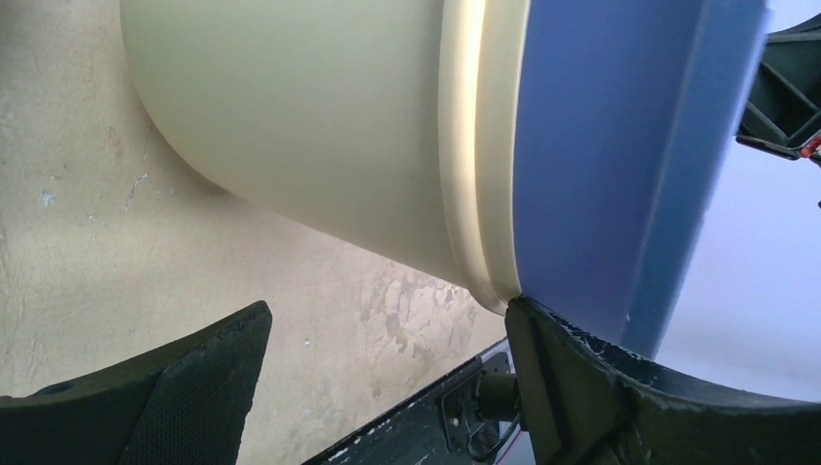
What is the remaining forward travel for the fingers to reach the large container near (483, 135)? Give it in centimeters. Answer: about 0.9 cm
What lateral correction lines the TCP up with the large container? Give it in centimeters. Answer: right: 2.5 cm
